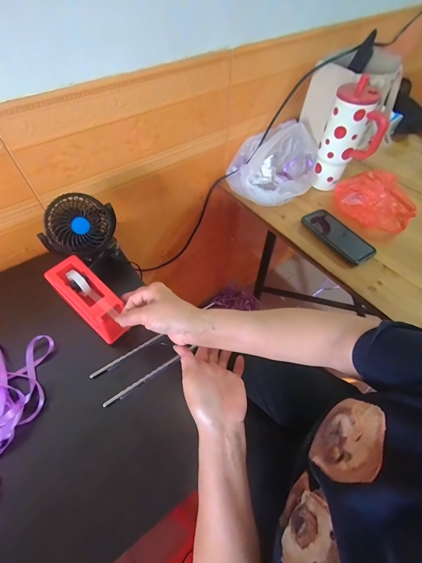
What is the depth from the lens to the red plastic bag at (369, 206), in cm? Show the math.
Edges: (335, 205), (415, 205)
True size across the line of sight: about 19.5 cm
Size in the image = 415 - 335 = 80 px
Focal length: about 270 px
Distance = focal length * true size / size in the image = 270 * 19.5 / 80 = 65.8 cm
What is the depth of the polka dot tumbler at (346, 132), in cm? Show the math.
Edges: (365, 73), (325, 191)
True size across the line of sight: about 28.6 cm
Size in the image = sqrt((365 - 325)^2 + (191 - 73)^2) = 125 px
Distance = focal length * true size / size in the image = 270 * 28.6 / 125 = 61.8 cm
